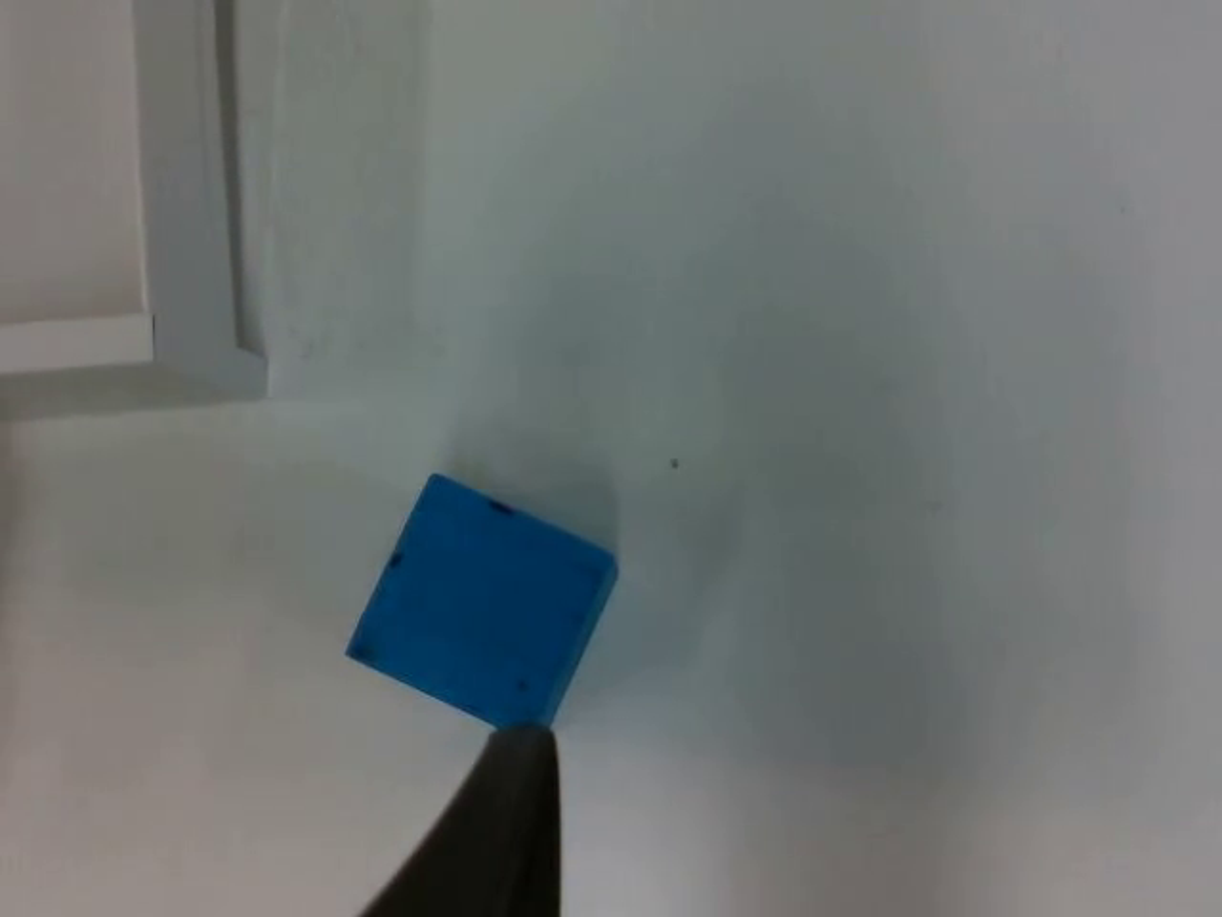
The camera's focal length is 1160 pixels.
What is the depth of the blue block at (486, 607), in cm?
28.2
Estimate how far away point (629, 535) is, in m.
0.332
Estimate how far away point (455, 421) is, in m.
0.340
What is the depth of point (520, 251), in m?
0.347
